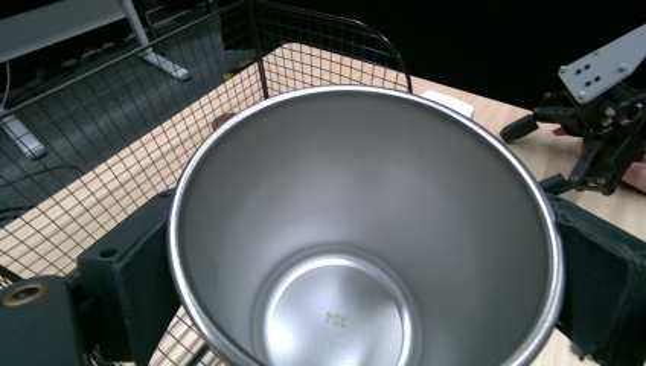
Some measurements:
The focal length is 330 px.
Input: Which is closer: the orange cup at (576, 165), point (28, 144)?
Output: I don't see any orange cup in this image.
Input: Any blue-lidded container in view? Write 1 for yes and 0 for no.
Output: 0
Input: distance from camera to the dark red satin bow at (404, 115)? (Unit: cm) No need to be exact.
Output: This image doesn't seem to have a dark red satin bow in it.
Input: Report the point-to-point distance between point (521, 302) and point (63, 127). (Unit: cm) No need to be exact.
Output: The vector from point (521, 302) to point (63, 127) has a length of 202 centimetres.
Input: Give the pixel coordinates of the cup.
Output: (366, 229)
